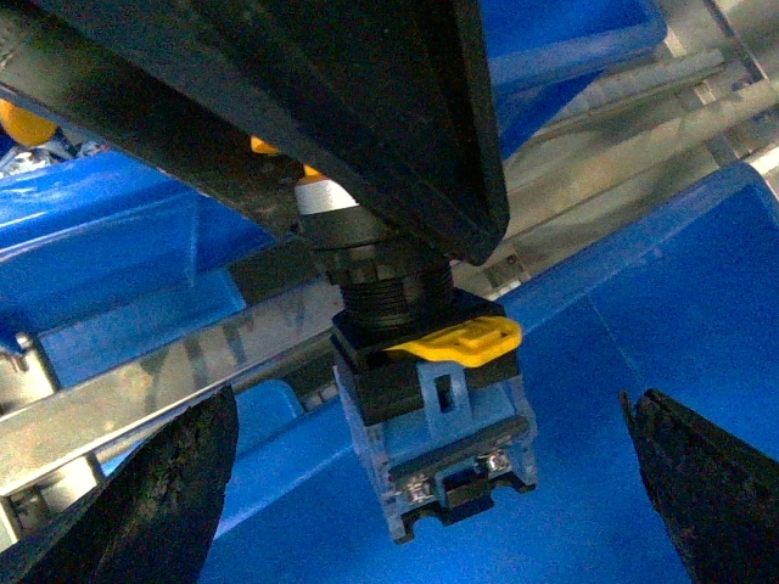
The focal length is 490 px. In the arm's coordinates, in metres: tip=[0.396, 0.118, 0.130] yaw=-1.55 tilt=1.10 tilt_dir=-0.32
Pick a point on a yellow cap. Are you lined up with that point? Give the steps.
Yellow cap: pixel (471, 343)
Spot straight below the gripper: (375, 424)
Error right in the image: about 0.008 m
Error up in the image: about 0.015 m
Image right, in the arm's axes = (cos(yaw), sin(yaw)) = (cos(-1.55), sin(-1.55)) = (0.021, -1.000)
Image up, in the arm's axes = (-sin(yaw), cos(yaw)) = (1.000, 0.021)
Move = error right * image right + error up * image up = 0.008 * (0.021, -1.000) + 0.015 * (1.000, 0.021) = (0.015, -0.008) m
Target = tip + move = (0.396, 0.118) + (0.015, -0.008) = (0.411, 0.110) m
Distance to move = sqrt(0.015^2 + (-0.008)^2) = 0.017 m
Lined up (within 0.02 m)? 0.017 < 0.02, so yes
